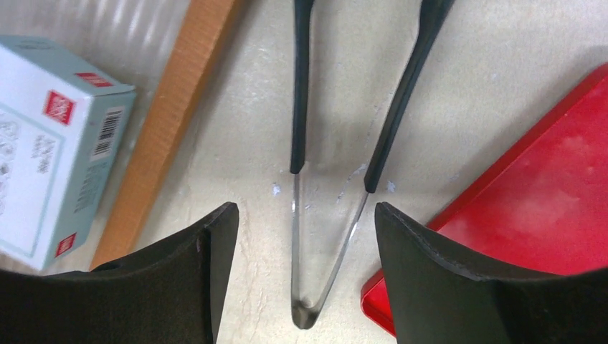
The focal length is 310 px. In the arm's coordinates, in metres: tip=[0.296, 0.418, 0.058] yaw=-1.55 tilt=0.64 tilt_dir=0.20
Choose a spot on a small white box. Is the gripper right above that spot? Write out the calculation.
Small white box: pixel (66, 104)
Spot straight below the gripper: (317, 182)
Offset right in the image: about -0.108 m
Offset up in the image: about 0.049 m
Image right, in the arm's axes = (cos(yaw), sin(yaw)) = (cos(-1.55), sin(-1.55)) = (0.021, -1.000)
Image up, in the arm's axes = (-sin(yaw), cos(yaw)) = (1.000, 0.021)
Move = offset right * image right + offset up * image up = -0.108 * (0.021, -1.000) + 0.049 * (1.000, 0.021) = (0.047, 0.109) m
Target = tip + move = (0.296, 0.418) + (0.047, 0.109) = (0.343, 0.527) m
Distance to move = sqrt(0.047^2 + 0.109^2) = 0.119 m
Lined up (within 0.02 m)? 0.119 >= 0.02, so no
